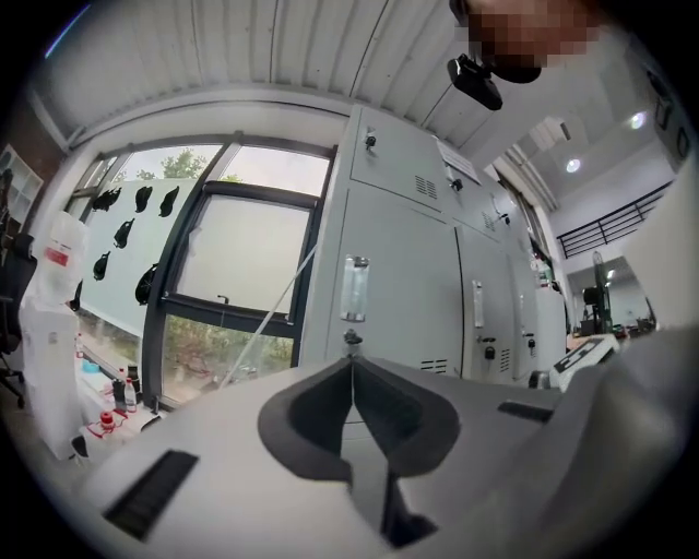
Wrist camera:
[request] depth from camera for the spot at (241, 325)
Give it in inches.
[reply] The camera is 30.0 in from the spot at (241, 325).
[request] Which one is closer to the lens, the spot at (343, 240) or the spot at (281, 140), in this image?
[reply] Closer: the spot at (343, 240)
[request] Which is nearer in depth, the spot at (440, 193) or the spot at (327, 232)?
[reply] The spot at (327, 232) is closest.
